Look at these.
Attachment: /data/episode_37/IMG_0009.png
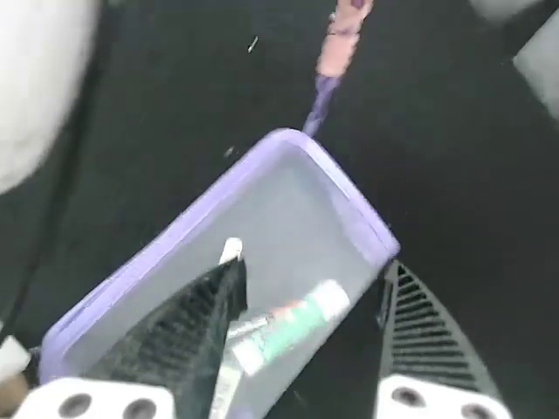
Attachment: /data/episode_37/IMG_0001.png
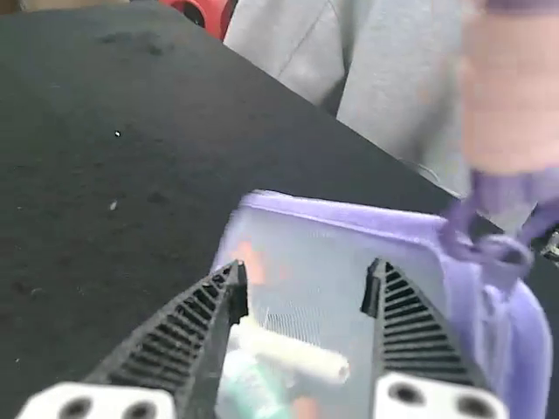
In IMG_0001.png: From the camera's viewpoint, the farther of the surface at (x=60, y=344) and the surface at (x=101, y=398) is the surface at (x=60, y=344).
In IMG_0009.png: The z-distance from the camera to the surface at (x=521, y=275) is 0.338 meters.
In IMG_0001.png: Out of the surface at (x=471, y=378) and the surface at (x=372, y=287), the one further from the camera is the surface at (x=372, y=287).
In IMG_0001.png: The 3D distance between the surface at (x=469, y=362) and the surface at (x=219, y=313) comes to 0.063 meters.
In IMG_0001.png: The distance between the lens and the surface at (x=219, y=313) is 0.111 meters.
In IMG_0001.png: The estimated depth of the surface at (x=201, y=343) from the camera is 0.096 meters.
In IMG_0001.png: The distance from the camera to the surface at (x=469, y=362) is 0.085 meters.
